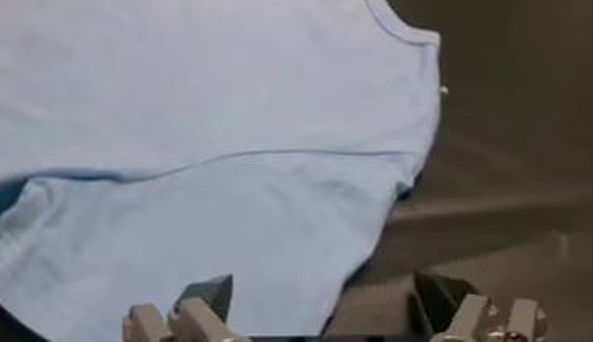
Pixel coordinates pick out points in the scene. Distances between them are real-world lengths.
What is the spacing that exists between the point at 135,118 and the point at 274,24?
0.146 m

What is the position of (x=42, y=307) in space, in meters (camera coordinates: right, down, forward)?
(-0.111, 0.059, 0.228)

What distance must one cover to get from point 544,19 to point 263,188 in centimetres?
29.5

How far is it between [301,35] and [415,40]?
3.45 inches

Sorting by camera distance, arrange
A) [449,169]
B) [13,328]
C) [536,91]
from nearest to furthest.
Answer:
1. [13,328]
2. [449,169]
3. [536,91]

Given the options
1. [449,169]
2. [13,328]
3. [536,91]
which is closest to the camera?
[13,328]

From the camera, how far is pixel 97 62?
1.228 feet

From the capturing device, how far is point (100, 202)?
0.894 feet

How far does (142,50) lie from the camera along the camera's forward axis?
387mm

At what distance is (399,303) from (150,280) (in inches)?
4.48

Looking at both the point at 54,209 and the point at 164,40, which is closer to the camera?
the point at 54,209

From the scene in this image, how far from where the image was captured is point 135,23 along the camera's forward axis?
41.7 centimetres

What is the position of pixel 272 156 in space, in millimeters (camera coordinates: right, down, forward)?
(-14, -8, 301)

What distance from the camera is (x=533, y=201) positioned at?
0.919 feet

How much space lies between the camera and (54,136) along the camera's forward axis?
315mm

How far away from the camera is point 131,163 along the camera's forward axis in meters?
0.297

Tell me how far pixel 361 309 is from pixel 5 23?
14.42 inches

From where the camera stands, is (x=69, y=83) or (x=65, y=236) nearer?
(x=65, y=236)

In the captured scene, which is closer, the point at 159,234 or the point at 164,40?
the point at 159,234

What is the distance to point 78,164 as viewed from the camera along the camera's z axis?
11.55 inches

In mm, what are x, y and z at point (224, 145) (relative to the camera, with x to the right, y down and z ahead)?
(-42, -15, 309)

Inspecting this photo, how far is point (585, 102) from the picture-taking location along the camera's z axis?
344 mm

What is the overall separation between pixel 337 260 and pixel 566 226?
0.122 m
